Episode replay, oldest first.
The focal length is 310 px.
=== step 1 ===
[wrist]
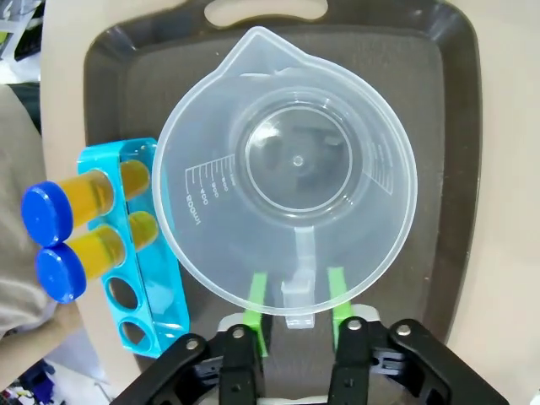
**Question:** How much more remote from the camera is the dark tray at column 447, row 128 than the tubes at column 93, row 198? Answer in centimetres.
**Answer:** 2.8 cm

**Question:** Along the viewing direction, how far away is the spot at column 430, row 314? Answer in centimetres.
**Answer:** 22.2 cm

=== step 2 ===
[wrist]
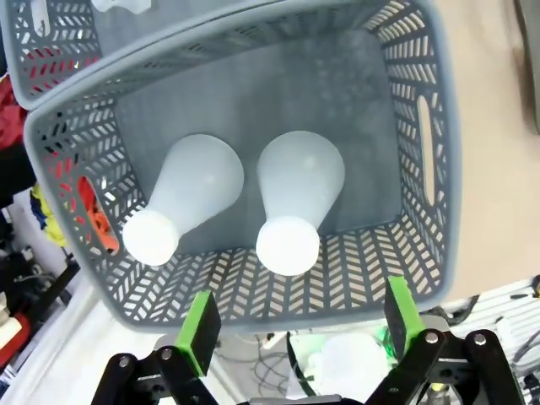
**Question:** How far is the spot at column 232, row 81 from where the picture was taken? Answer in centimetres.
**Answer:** 27.1 cm

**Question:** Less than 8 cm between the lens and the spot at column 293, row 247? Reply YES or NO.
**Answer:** NO

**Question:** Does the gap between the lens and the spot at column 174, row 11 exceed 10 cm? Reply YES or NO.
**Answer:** YES

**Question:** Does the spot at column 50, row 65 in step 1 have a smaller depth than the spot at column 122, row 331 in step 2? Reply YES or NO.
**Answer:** YES

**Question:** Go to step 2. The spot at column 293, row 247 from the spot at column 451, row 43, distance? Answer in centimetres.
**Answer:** 24.6 cm

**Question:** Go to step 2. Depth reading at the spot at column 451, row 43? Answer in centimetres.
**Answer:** 22.9 cm

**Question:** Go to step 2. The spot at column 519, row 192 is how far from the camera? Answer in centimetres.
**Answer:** 28.1 cm

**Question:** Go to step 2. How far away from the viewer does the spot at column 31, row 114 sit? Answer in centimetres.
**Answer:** 17.4 cm

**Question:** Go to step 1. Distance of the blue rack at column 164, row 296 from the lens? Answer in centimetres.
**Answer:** 24.0 cm

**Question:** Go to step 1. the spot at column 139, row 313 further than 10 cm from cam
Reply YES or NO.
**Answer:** YES

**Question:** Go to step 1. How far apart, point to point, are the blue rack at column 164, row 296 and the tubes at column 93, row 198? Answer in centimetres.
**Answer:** 11.4 cm

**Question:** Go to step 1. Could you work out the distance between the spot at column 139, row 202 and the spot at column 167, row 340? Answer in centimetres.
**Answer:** 11.5 cm

